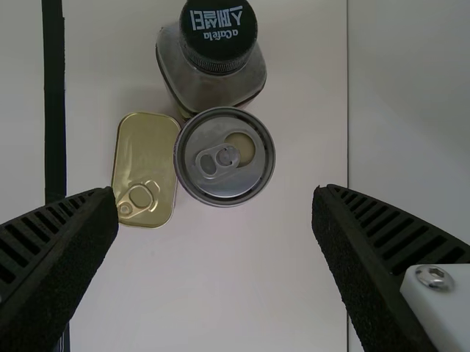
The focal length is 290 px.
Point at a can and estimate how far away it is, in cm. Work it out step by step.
Location: (193, 170)
Edges: (175, 156), (275, 156)
Size in pixels = 275 - 175 = 100 px
True size ~ 5.5 cm
Distance = focal length * true size / size in pixels = 290 * 5.5 / 100 = 15.9 cm
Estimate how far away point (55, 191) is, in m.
0.285
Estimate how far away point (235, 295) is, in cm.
31.2
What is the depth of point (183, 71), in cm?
17.2
